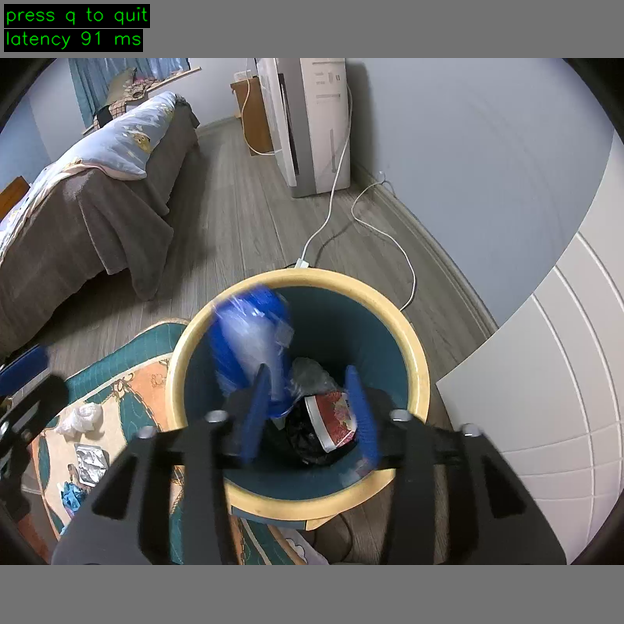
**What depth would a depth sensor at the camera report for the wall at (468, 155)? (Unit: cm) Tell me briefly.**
31.4 cm.

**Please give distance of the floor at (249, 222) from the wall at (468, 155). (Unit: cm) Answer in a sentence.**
I get 69.3 cm.

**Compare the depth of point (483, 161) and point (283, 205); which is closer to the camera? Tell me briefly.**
Closer: point (483, 161)

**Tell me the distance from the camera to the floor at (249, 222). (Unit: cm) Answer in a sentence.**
That's 77.5 cm.

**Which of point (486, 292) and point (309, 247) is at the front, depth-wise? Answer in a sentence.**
Point (486, 292) is in front.

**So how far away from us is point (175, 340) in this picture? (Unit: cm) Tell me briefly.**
Somewhere near 28.2 cm.

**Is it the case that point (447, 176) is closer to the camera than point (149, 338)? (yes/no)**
No

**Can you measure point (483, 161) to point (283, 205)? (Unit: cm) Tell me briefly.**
Roughly 67.5 cm.

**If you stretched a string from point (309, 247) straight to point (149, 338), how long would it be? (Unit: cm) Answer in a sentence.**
It's about 50.5 cm.

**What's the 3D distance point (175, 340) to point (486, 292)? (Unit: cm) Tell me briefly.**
Somewhere around 58.2 cm.

